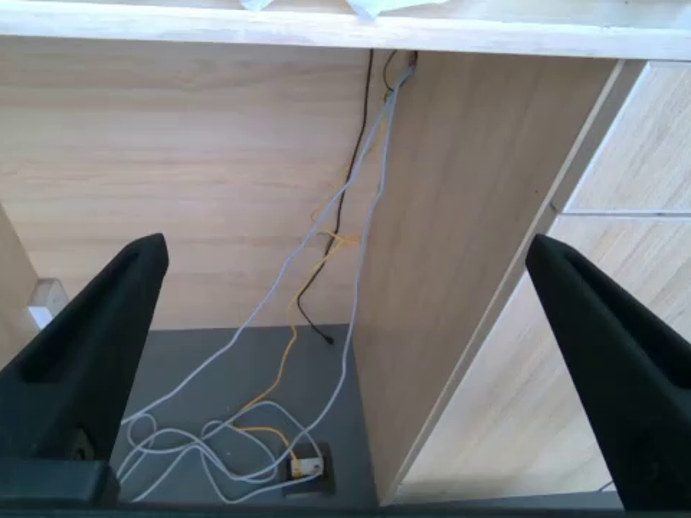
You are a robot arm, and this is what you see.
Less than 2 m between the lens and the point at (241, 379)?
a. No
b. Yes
b. Yes
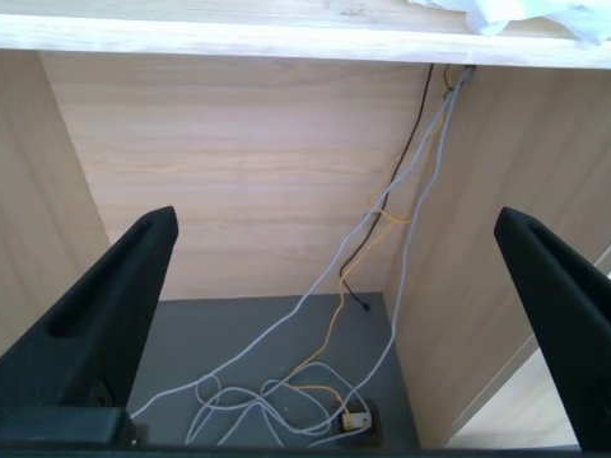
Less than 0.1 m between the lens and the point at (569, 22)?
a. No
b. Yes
a. No
